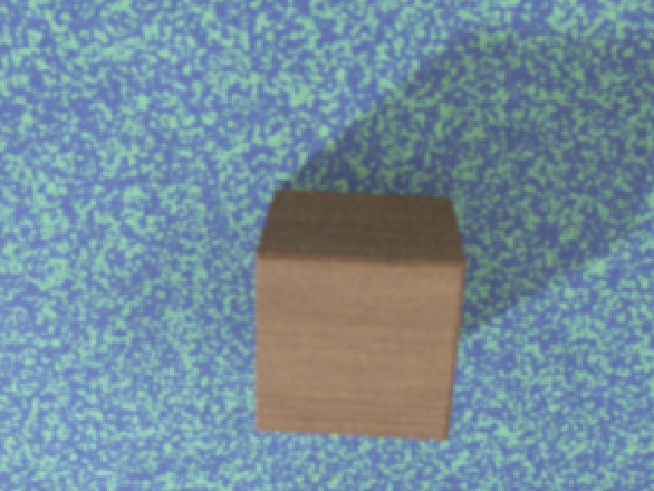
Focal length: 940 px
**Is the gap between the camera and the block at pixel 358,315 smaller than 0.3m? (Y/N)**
Y

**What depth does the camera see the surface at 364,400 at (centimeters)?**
I'd estimate 17.5cm.

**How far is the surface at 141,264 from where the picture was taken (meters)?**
Estimated at 0.208m.

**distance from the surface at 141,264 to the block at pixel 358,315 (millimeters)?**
61mm

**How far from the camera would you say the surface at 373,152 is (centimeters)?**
Somewhere near 19.6cm.

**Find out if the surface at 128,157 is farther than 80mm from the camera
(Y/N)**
Y

